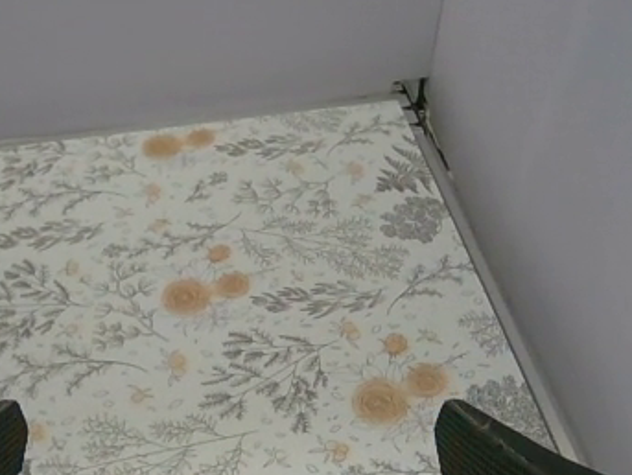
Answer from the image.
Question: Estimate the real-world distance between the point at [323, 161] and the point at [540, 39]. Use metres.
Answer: 0.229 metres

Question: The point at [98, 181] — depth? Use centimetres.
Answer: 69.3 centimetres

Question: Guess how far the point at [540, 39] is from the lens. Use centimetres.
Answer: 57.5 centimetres

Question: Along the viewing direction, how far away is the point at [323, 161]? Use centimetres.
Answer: 72.5 centimetres

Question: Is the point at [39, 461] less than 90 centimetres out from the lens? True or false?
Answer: true

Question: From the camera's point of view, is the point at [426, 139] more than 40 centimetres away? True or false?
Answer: true

